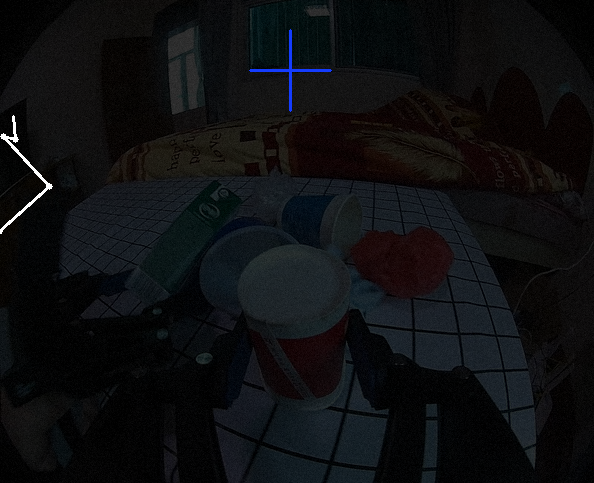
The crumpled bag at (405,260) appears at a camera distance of 17.2cm.
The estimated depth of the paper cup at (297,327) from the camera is 8.2cm.
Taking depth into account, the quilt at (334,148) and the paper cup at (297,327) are 47.8cm apart.
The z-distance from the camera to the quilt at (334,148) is 47.0cm.
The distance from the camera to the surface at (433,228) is 29.7cm.
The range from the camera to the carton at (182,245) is 17.3cm.
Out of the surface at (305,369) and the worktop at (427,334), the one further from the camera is the worktop at (427,334).
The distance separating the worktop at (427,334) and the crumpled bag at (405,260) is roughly 6.7cm.
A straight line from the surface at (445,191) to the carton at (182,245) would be 53.8cm long.
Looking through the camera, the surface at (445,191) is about 44.4cm away.
